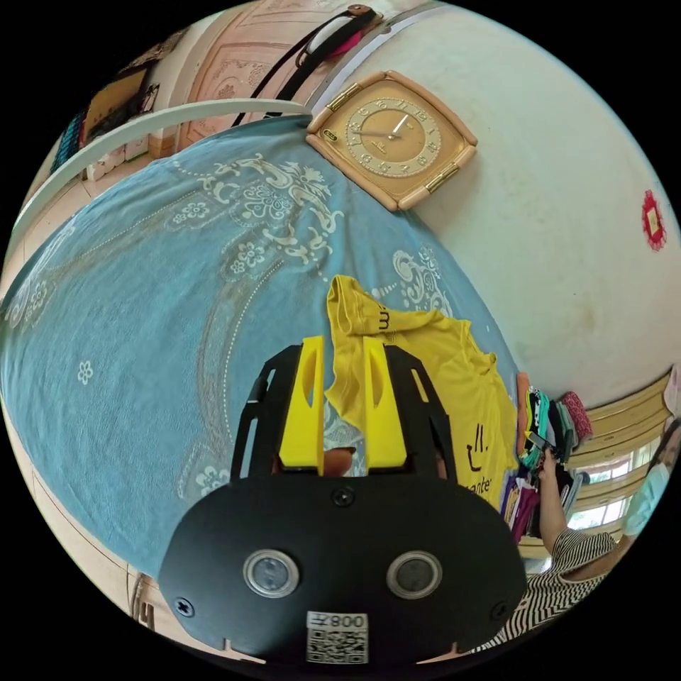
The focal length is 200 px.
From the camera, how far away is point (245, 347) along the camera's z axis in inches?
8.77

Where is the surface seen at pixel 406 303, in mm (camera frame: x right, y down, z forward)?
(144, -97, 428)

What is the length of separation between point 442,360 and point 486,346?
0.39 metres

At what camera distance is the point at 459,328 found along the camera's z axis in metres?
0.53

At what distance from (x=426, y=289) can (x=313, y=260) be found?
13.01 inches

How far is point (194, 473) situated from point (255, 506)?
0.19 metres

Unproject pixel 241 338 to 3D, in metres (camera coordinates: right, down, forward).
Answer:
(-0.121, -0.010, 0.222)

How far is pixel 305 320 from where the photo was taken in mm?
277

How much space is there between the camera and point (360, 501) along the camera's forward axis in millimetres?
46

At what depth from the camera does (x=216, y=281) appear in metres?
0.22

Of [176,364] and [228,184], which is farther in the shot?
[228,184]

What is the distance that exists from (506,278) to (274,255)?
91.5 cm

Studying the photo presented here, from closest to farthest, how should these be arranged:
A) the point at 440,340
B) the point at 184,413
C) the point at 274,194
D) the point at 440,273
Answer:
the point at 184,413 → the point at 274,194 → the point at 440,340 → the point at 440,273

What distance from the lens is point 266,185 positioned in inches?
11.84

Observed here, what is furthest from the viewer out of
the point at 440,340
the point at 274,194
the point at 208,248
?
the point at 440,340

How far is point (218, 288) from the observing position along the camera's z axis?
218 mm

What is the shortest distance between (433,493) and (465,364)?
55.8cm

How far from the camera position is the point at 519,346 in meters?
0.85

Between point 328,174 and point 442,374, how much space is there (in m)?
0.59

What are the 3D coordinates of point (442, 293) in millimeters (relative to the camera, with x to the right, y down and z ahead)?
(300, -160, 547)

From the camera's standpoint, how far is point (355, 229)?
1.306 ft

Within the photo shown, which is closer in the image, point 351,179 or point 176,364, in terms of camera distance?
point 176,364
